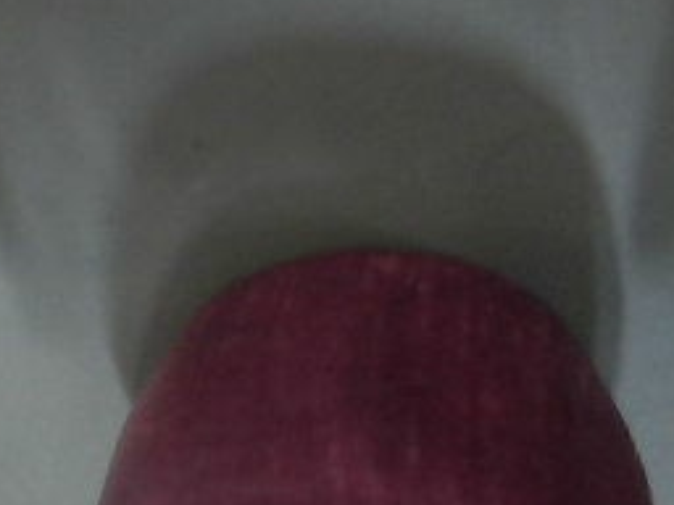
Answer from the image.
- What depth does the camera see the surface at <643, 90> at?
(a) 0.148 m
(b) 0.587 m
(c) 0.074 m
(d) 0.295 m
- (a)
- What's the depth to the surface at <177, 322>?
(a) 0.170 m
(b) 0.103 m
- (a)
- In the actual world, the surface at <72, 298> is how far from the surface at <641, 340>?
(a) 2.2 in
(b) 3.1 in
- (b)
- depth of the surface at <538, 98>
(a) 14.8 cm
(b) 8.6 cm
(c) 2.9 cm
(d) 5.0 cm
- (a)
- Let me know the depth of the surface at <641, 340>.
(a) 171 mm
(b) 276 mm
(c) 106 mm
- (a)
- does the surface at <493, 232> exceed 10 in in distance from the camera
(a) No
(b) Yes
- (a)
